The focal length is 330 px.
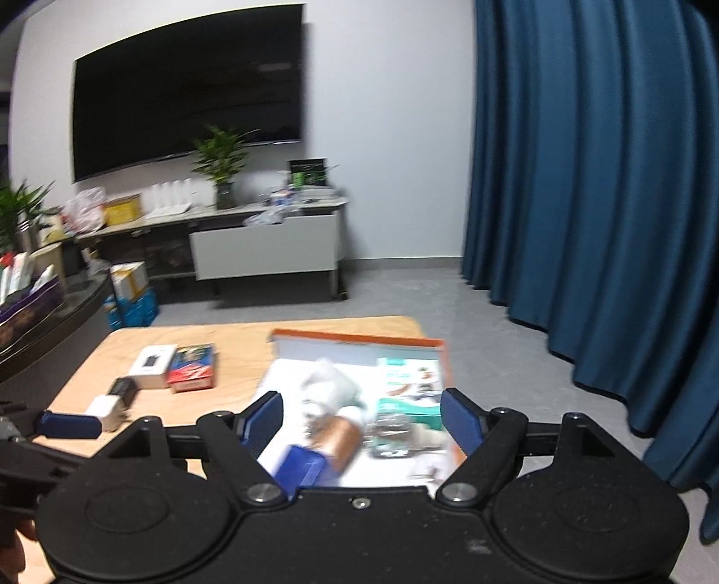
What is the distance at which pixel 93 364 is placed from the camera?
0.406 metres

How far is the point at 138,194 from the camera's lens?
1350mm

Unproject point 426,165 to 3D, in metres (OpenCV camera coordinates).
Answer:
(0.327, -0.779, 1.569)

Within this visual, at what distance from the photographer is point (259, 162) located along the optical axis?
4.863ft

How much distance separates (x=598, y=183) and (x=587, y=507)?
1.099m

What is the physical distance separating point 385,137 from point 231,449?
169.6 cm

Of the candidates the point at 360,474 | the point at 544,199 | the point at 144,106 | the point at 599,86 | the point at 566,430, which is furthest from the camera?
the point at 144,106

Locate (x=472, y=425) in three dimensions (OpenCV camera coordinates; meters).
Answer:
(0.034, 0.034, 0.097)

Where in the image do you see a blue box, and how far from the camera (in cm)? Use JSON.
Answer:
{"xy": [300, 466], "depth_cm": 21.2}

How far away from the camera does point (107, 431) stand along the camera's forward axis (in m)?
0.289

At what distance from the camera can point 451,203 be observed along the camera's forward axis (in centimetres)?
168.0

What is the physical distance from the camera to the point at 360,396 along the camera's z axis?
37.3 cm

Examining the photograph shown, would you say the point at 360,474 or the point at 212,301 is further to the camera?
the point at 212,301

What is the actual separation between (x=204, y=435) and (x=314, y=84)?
1.710 metres

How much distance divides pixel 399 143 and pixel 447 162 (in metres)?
0.272

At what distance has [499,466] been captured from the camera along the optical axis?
65mm

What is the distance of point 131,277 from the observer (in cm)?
113.5

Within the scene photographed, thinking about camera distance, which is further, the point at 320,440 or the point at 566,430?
the point at 320,440
